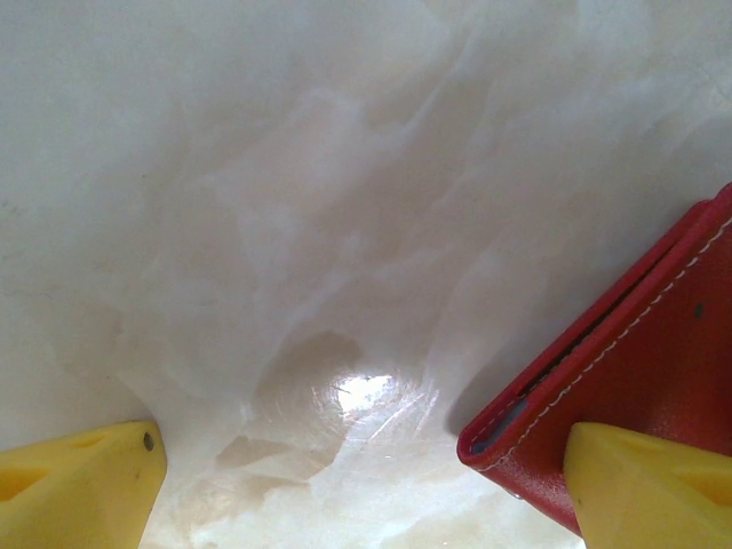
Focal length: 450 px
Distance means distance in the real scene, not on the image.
point-to-point distance pixel (240, 41)–pixel (609, 350)	8.6 cm
Euclidean distance pixel (366, 402) to pixel (315, 36)	7.0 cm
direct distance pixel (164, 206)–pixel (687, 519)	9.2 cm
